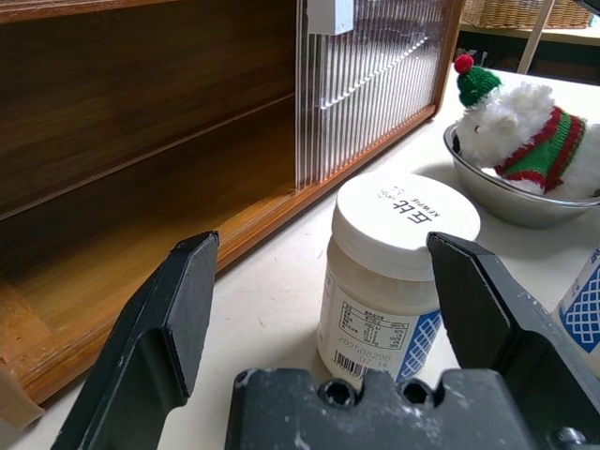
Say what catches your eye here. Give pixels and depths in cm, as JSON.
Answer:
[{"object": "metal bowl", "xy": [506, 202], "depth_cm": 28.3}]

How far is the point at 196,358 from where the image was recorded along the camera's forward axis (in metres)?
0.083

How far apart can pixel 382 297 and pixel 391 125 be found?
267 mm

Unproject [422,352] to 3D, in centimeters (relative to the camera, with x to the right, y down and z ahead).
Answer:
(5.5, 5.7, 16.4)

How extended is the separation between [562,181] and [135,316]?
309 mm

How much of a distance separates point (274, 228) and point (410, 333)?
13.7 cm

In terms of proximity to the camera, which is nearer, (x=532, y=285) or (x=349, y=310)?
(x=349, y=310)

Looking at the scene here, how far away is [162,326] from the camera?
68mm

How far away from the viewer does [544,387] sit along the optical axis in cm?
6.7

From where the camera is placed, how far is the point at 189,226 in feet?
0.903

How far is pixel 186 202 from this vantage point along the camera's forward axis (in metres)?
0.299

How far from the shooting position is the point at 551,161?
273 millimetres

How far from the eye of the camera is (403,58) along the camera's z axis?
13.04 inches

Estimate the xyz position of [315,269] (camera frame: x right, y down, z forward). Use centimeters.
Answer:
(1.0, 2.9, 24.4)

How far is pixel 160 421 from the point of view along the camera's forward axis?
0.071 metres

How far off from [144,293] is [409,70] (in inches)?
13.73

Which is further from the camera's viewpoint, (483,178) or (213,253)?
(483,178)

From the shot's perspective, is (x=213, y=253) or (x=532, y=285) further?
(x=532, y=285)
